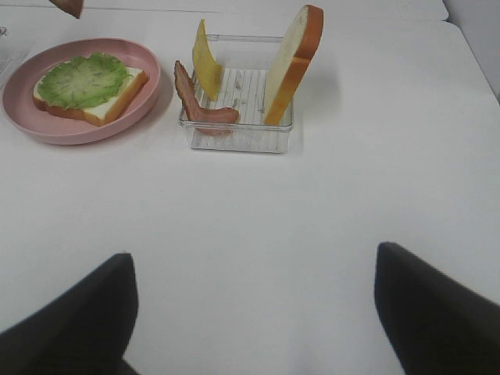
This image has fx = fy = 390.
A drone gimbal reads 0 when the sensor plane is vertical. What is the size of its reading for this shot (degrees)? 52
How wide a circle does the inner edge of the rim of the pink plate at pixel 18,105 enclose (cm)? 19.7
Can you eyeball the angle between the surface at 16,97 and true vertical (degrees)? 42
